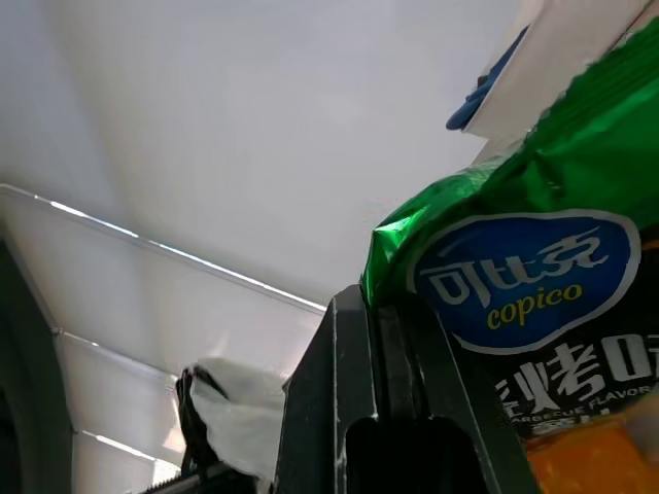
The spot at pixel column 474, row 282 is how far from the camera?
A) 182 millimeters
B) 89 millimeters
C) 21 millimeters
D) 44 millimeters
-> B
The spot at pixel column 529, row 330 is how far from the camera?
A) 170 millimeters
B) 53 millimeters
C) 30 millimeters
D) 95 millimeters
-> D
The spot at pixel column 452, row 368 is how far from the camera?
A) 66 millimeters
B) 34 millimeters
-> A
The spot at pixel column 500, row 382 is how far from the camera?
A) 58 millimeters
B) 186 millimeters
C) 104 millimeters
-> C
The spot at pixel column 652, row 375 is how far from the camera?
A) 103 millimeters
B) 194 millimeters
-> A
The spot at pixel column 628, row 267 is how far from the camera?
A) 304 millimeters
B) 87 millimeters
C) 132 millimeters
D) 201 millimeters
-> B
